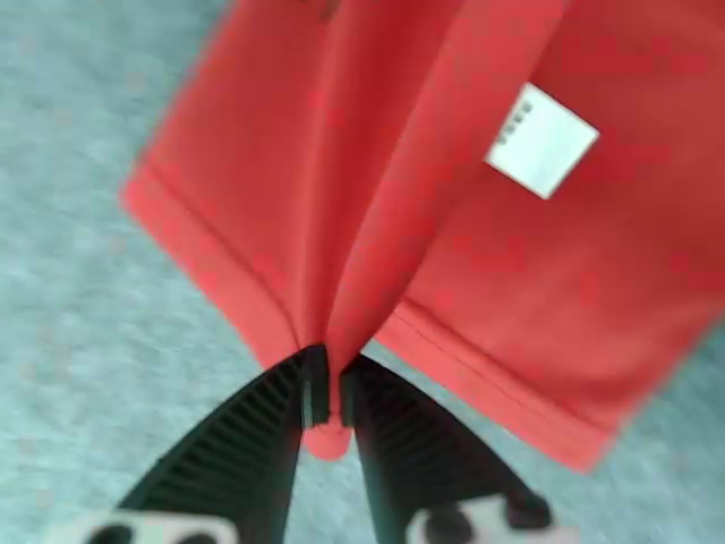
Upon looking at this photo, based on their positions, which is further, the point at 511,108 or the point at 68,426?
the point at 68,426

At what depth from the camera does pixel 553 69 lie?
144mm

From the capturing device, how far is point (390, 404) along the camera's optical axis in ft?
0.355

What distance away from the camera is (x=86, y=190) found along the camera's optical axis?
0.585 feet

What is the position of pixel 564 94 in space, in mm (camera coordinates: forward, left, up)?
(147, -58, 51)

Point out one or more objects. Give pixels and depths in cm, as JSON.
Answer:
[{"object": "white label", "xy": [542, 139], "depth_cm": 14.9}]

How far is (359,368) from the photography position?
0.123m

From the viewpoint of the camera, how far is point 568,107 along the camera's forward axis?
0.148m

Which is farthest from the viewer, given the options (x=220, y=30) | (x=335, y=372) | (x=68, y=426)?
(x=68, y=426)

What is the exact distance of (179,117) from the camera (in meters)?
0.160

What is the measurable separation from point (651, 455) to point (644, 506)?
22 mm

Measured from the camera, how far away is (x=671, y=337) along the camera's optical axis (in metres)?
0.163

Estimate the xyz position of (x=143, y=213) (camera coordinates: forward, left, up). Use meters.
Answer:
(0.175, 0.074, 0.020)

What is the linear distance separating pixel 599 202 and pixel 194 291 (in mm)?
138

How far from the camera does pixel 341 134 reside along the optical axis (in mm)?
144

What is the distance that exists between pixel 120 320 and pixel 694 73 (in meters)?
0.202

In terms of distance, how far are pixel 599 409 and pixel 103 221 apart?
0.182m

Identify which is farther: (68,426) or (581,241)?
(68,426)
